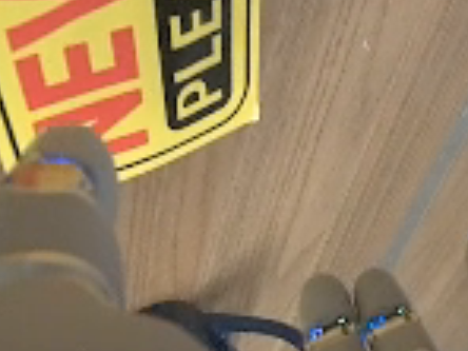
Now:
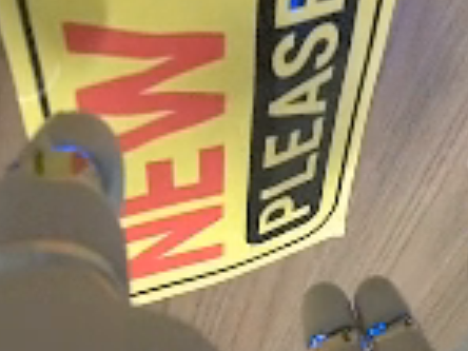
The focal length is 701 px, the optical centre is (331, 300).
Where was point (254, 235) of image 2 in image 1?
[174, 121]
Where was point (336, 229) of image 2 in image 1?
[252, 114]
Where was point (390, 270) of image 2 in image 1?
[311, 159]
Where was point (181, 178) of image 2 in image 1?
[98, 62]
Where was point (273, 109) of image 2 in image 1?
out of view
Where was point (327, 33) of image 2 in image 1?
out of view
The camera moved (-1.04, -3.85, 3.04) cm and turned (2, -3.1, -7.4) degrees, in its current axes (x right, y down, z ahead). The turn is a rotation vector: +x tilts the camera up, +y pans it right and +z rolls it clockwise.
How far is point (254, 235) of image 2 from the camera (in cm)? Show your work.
In image 1: (174, 121)
Lens distortion: small, but non-square pixels can throw off triangulation
Estimated depth ≈ 23.8 cm
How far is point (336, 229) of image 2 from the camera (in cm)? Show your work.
In image 1: (252, 114)
Lens distortion: small, but non-square pixels can throw off triangulation
Estimated depth ≈ 26.4 cm
